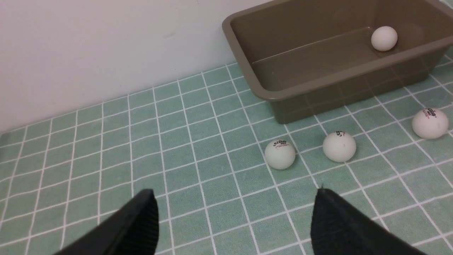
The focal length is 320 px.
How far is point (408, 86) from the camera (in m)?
0.49
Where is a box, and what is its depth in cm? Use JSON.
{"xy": [313, 66], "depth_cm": 55.5}
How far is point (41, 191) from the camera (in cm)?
48.3
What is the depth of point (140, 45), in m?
0.55
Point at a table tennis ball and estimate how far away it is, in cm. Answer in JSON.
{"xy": [338, 144], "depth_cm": 39.9}
